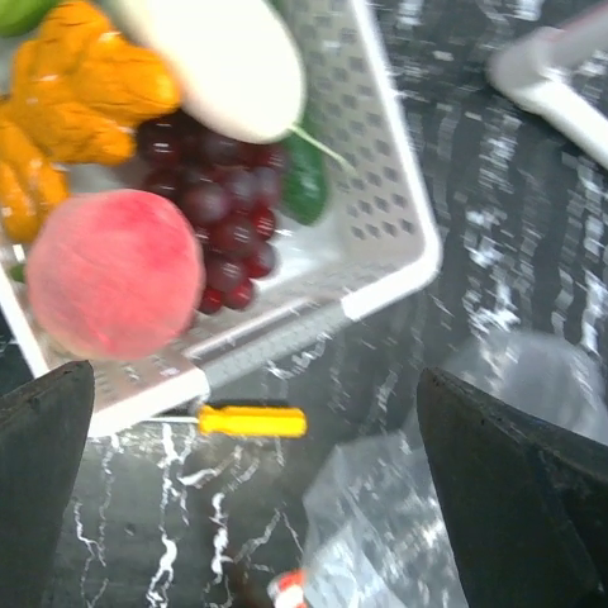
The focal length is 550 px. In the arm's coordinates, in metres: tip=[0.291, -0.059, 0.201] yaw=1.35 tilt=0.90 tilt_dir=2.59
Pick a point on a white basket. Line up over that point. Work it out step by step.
White basket: pixel (362, 259)
Going straight down, the gripper lands at: (173, 343)
Gap right in the image: about 0.137 m
Gap up in the image: about 0.042 m
Image right, in the arm's axes = (cos(yaw), sin(yaw)) = (cos(1.35), sin(1.35)) = (0.219, 0.976)
Image up, in the arm's axes = (-sin(yaw), cos(yaw)) = (-0.976, 0.219)
Move = gap right * image right + gap up * image up = 0.137 * (0.219, 0.976) + 0.042 * (-0.976, 0.219) = (-0.011, 0.143) m
Goal = tip + move = (0.291, -0.059) + (-0.011, 0.143) = (0.280, 0.084) m
Length of the move = sqrt((-0.011)^2 + 0.143^2) = 0.143 m
Lined up before the move (within 0.02 m)? 0.143 >= 0.02, so no
